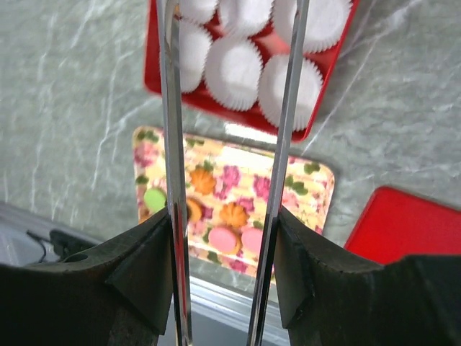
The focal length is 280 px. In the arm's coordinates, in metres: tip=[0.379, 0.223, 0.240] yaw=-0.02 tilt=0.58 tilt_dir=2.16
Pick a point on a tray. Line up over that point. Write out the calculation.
Tray: pixel (268, 41)
Where the gripper would land: (296, 120)
Offset right in the image ~ -0.038 m
Offset up in the image ~ 0.084 m
Image right, in the arm's axes = (cos(yaw), sin(yaw)) = (cos(-0.02), sin(-0.02)) = (1.000, -0.020)
Image up, in the arm's axes = (-sin(yaw), cos(yaw)) = (0.020, 1.000)
Move = offset right * image right + offset up * image up = -0.038 * (1.000, -0.020) + 0.084 * (0.020, 1.000) = (-0.036, 0.085) m
New position = tip + move = (0.379, 0.223) + (-0.036, 0.085) = (0.343, 0.308) m
Length of the move = sqrt((-0.036)**2 + 0.085**2) = 0.092 m
Lined up before the move (within 0.02 m)? 0.092 >= 0.02, so no
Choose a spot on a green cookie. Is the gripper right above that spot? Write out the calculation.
Green cookie: pixel (154, 196)
Where the gripper would land: (296, 120)
Offset right in the image ~ -0.220 m
Offset up in the image ~ -0.145 m
Image right, in the arm's axes = (cos(yaw), sin(yaw)) = (cos(-0.02), sin(-0.02)) = (1.000, -0.020)
Image up, in the arm's axes = (-sin(yaw), cos(yaw)) = (0.020, 1.000)
Move = offset right * image right + offset up * image up = -0.220 * (1.000, -0.020) + (-0.145) * (0.020, 1.000) = (-0.223, -0.141) m
New position = tip + move = (0.379, 0.223) + (-0.223, -0.141) = (0.156, 0.082) m
Length of the move = sqrt((-0.223)**2 + (-0.141)**2) = 0.264 m
Lined up (within 0.02 m)? 0.264 >= 0.02, so no
